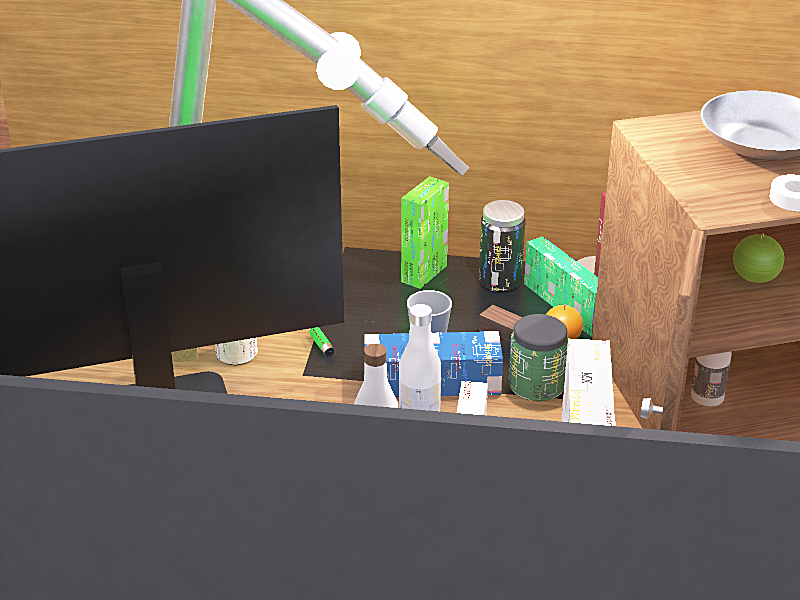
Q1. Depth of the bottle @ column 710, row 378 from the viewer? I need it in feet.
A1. Approximately 7.0 feet

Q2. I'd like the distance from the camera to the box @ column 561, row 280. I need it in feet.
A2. Approximately 7.7 feet

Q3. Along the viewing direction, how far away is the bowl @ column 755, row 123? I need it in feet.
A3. Approximately 6.7 feet

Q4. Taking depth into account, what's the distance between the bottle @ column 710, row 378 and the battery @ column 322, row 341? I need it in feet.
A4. Approximately 2.0 feet

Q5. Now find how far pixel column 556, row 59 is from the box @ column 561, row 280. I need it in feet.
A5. Approximately 1.4 feet

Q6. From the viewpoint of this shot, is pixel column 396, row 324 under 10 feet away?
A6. Yes

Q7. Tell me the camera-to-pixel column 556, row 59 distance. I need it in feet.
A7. Approximately 8.3 feet

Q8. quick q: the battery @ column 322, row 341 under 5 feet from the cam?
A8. No

